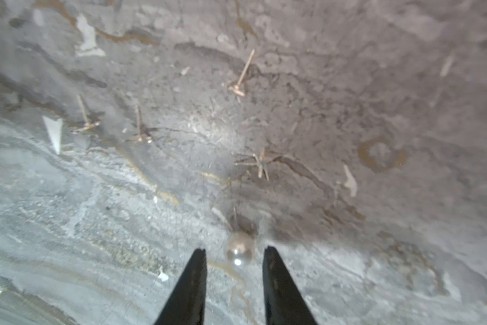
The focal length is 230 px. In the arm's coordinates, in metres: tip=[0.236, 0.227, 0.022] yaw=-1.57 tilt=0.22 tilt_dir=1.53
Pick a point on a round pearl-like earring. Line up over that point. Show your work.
Round pearl-like earring: pixel (240, 246)
Spot straight below the gripper: (243, 241)
Error right in the picture ≈ -0.002 m
Error up in the picture ≈ -0.002 m
Picture right, in the arm's axes = (cos(yaw), sin(yaw)) = (cos(-1.57), sin(-1.57)) = (0.001, -1.000)
Picture up, in the arm's axes = (-sin(yaw), cos(yaw)) = (1.000, 0.001)
Move = error right × picture right + error up × picture up = -0.002 × (0.001, -1.000) + (-0.002) × (1.000, 0.001) = (-0.002, 0.002) m
New position = tip + move = (0.236, 0.227) + (-0.002, 0.002) = (0.234, 0.229) m
Length of the move = √((-0.002)² + 0.002²) = 0.003 m
Lined up before the move (within 0.02 m)? 0.003 < 0.02, so yes
